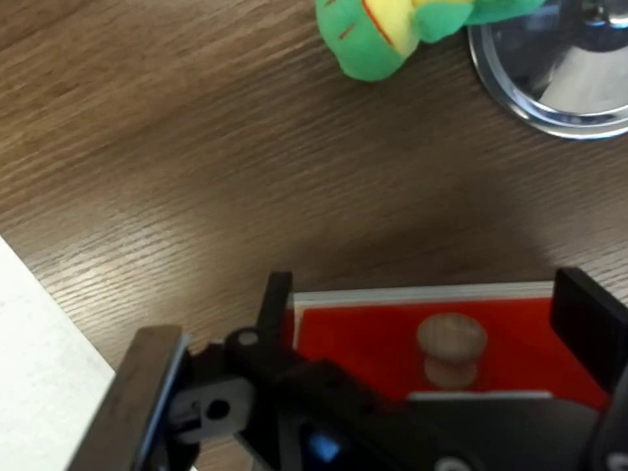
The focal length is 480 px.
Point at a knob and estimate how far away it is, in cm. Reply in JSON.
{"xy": [452, 343], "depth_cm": 16.7}
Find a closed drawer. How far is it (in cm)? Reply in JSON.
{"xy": [377, 341], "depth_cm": 18.9}
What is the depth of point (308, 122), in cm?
18.9
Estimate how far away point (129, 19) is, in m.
0.175
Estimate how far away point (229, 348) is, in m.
0.110
